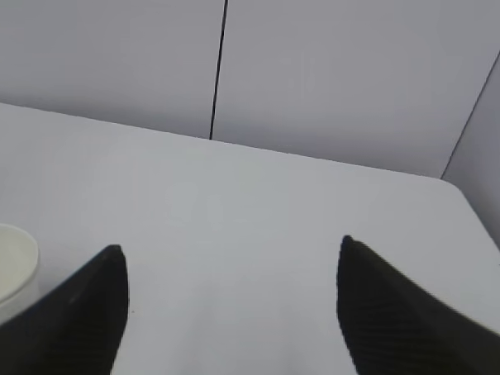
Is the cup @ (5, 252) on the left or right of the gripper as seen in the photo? left
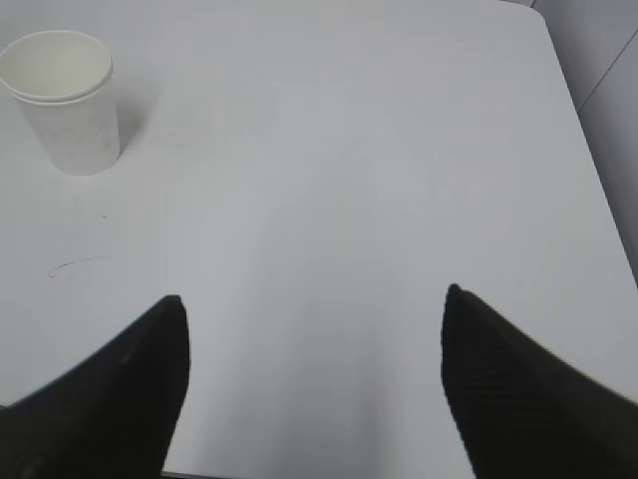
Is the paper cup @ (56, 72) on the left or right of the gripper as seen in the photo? left
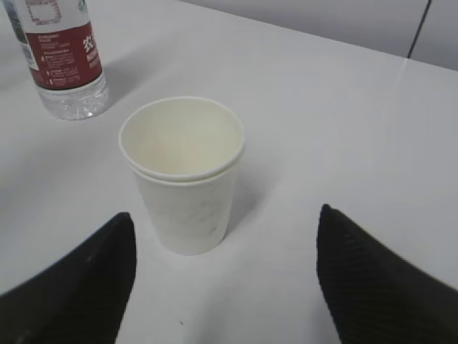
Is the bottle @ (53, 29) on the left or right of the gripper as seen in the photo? left
